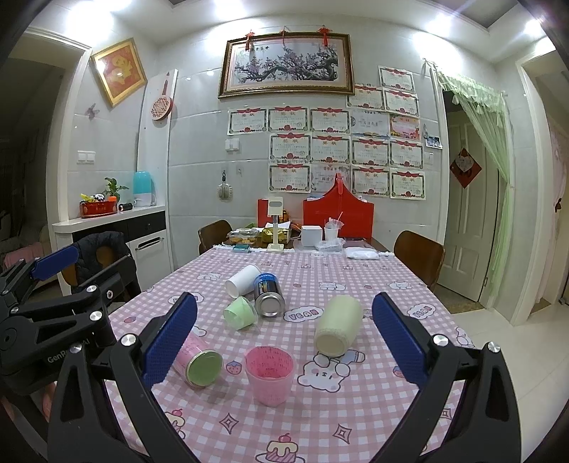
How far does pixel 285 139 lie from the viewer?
1358mm

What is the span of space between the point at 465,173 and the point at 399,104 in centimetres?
118.3

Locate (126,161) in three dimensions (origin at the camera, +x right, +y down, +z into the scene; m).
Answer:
(-1.265, -0.565, 1.365)

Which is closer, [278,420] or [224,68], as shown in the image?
[278,420]

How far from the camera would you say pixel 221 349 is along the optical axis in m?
0.342

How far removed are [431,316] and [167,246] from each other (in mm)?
1742

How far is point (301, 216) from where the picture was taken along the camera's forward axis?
4.724 ft

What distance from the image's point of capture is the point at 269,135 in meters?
1.367

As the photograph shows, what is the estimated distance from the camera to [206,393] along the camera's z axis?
0.780ft

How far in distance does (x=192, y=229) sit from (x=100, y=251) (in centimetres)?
80.5

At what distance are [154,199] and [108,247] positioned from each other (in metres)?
0.767

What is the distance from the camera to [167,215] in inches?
61.88

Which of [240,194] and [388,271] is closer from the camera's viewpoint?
[388,271]

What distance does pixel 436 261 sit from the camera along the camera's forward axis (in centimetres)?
72.5

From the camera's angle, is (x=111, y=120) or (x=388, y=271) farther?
(x=111, y=120)

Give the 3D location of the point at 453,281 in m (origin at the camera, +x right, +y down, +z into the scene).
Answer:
(1.873, 0.536, 1.830)

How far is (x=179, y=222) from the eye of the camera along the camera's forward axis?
5.179 ft
